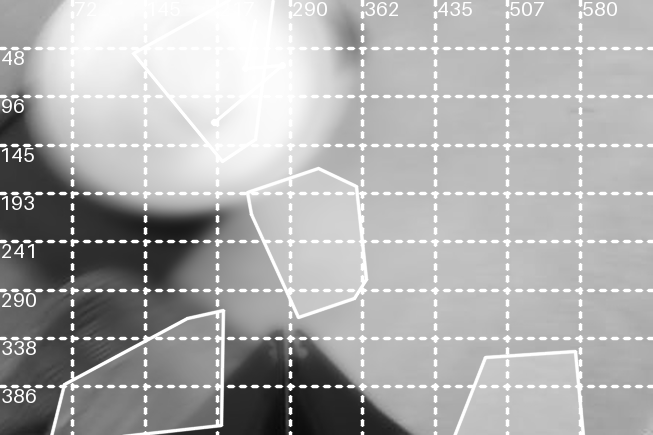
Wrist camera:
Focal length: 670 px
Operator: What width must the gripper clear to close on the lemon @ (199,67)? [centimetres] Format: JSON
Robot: {"answer_cm": 5.4}
